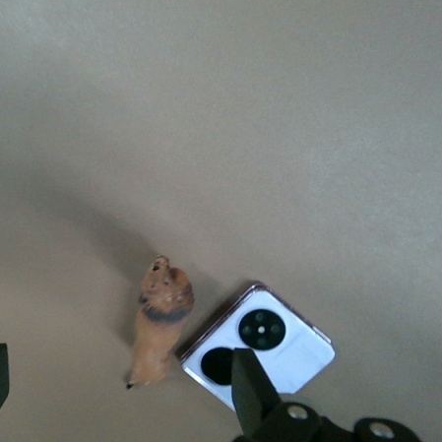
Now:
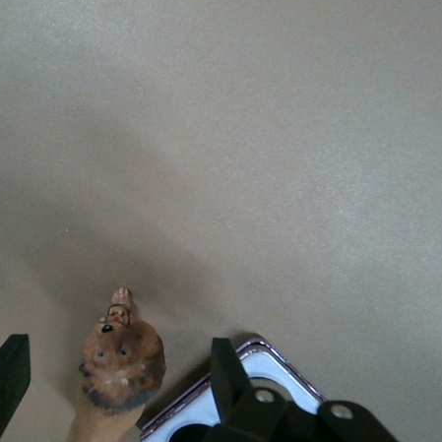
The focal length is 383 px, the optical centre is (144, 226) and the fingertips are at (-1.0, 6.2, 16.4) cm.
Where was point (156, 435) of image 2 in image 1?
[191, 358]
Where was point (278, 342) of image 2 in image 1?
[274, 284]
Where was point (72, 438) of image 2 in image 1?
[134, 357]
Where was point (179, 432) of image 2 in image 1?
[209, 354]
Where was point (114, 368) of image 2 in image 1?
[162, 292]
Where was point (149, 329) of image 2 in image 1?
[181, 273]
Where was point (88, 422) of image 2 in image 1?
[145, 339]
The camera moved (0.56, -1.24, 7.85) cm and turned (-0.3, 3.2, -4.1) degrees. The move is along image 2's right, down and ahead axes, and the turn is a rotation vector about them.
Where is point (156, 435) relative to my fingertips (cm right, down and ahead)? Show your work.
In image 1: (191, 358)
Lens distortion: small
With the camera's turn undone = (191, 358) rotated by (0.3, -3.2, 4.1) degrees = (160, 357)
Parallax in y = 357 - 435 = -78 px
Pixels from centre = 357 - 226 = 131 px
Depth = (focal length * move down - pixels from centre * move ahead) / parallax = (383 * (-1.24) - 131 * 7.85) / (-78) = (-474.92 - 1028.35) / (-78) = -1503.27 / (-78) = 19.3 cm
Right of the camera = (x - centre x) * depth / focal length = (156 - 144) * 19.3 / 383 = 0.6 cm
Down from the camera = (y - centre y) * depth / focal length = (435 - 226) * 19.3 / 383 = 10.5 cm
From the fingertips = (right, down, depth) - fingertips = (0.6, 10.5, 19.3) - (-1.0, 6.2, 16.4) = (1.6, 4.3, 2.9) cm
Would closing now pinch that exact spot? no
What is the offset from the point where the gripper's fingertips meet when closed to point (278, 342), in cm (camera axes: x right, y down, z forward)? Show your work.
In image 1: (274, 284)
Lens distortion: small
With the camera's turn undone = (274, 284) rotated by (0.3, -3.2, 4.1) degrees = (246, 289)
Parallax in y = 289 - 342 = -53 px
Pixels from centre = 289 - 226 = 63 px
Depth = (focal length * move down - pixels from centre * move ahead) / parallax = (383 * (-1.24) - 63 * 7.85) / (-53) = (-474.92 - 494.55) / (-53) = -969.47 / (-53) = 18.3 cm
Right of the camera = (x - centre x) * depth / focal length = (278 - 144) * 18.3 / 383 = 6.4 cm
Down from the camera = (y - centre y) * depth / focal length = (342 - 226) * 18.3 / 383 = 5.5 cm
From the fingertips = (right, down, depth) - fingertips = (6.4, 5.5, 18.3) - (-1.0, 6.2, 16.4) = (7.4, -0.7, 1.9) cm
Would closing now pinch that exact spot? no
